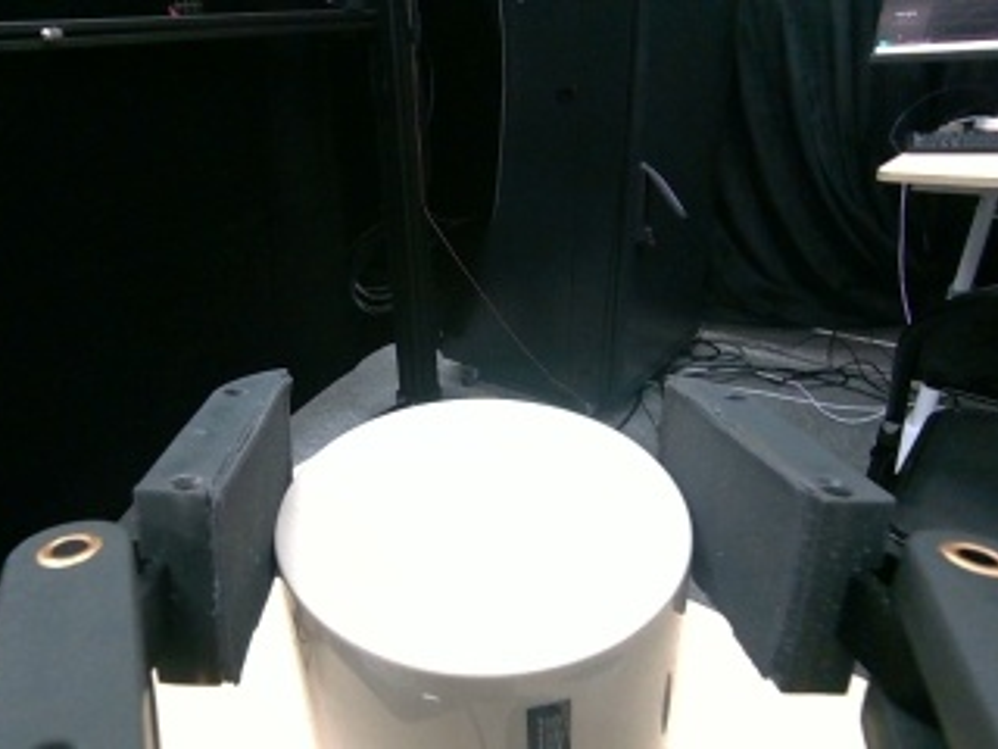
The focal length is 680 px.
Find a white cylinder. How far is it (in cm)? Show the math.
Pixel: (484, 522)
Edge pixels: (282, 574), (684, 574)
Apparent size = 684 − 282 = 402 px
True size ≈ 4.2 cm
Depth = focal length × true size ÷ apparent size = 680 × 4.2 ÷ 402 = 7.1 cm
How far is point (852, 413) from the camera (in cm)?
180.2
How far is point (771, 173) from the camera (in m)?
1.92
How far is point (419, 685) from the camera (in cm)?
6.1
